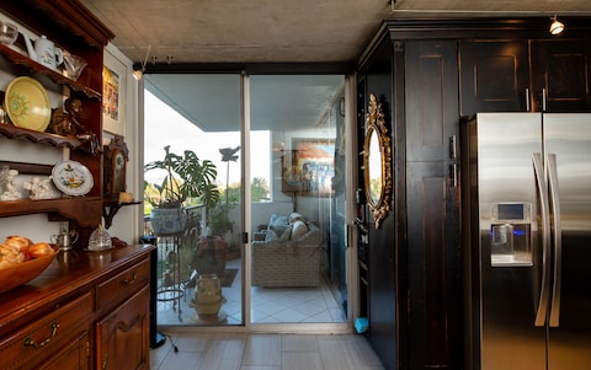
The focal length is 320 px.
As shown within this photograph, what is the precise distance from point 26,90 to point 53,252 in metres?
0.95

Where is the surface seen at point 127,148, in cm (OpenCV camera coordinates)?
(-151, -33, 280)

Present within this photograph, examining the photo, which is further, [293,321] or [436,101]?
[293,321]

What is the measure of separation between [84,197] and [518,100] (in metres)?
3.07

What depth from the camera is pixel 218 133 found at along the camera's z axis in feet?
10.8

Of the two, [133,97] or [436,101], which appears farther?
[133,97]

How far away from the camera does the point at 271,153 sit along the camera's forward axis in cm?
337

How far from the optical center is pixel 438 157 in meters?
2.40

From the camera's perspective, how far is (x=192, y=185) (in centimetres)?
327

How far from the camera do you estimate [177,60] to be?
308 centimetres

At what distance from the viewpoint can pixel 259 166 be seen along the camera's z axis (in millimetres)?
3345

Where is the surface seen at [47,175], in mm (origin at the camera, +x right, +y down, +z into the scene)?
(-1518, -59, 1868)

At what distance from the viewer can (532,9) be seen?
2.43 metres

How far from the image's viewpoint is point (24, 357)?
105cm

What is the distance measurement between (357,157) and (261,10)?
166 cm

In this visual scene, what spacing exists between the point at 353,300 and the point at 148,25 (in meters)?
3.07

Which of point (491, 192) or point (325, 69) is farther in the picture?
point (325, 69)

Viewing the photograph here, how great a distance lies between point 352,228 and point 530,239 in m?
1.50

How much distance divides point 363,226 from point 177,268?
1.91 metres

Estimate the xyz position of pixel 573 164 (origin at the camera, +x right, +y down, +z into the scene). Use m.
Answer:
(1.77, -0.13, 2.19)

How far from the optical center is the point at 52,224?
1924mm
